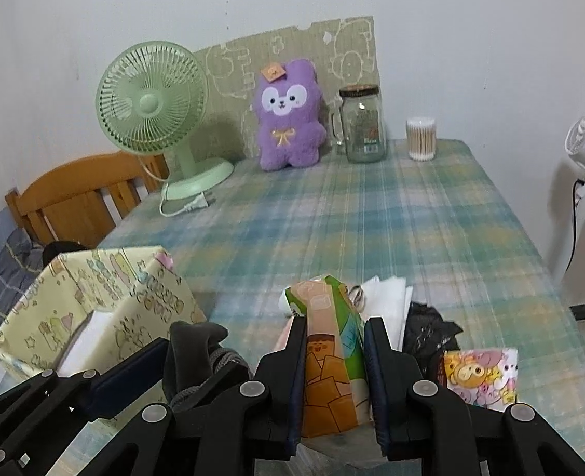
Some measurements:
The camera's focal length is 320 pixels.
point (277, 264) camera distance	38 cm.
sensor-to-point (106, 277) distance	31 cm.
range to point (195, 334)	14 cm.
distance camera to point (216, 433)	6 cm.
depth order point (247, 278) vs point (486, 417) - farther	Point (247, 278).
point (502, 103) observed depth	54 cm.
